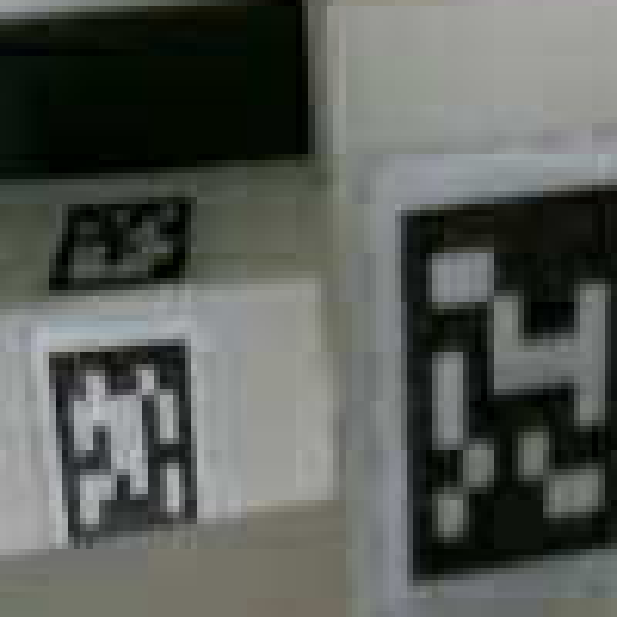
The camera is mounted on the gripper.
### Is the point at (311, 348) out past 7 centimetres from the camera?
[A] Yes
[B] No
[A] Yes

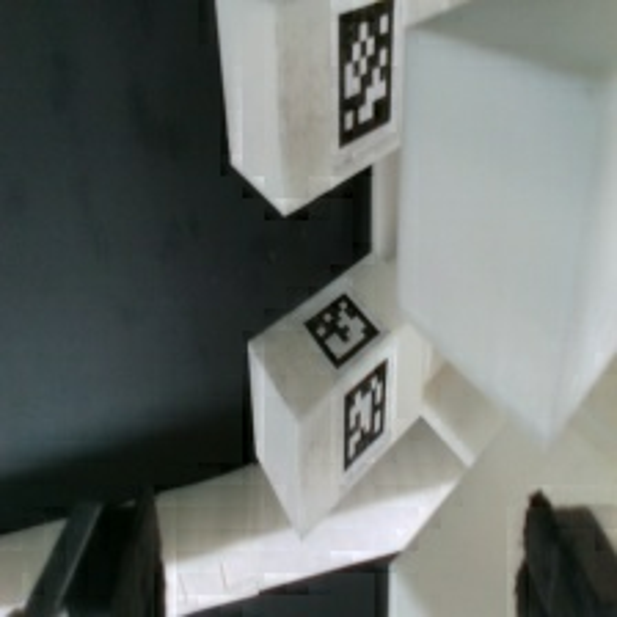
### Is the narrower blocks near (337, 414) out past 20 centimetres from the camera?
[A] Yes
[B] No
[B] No

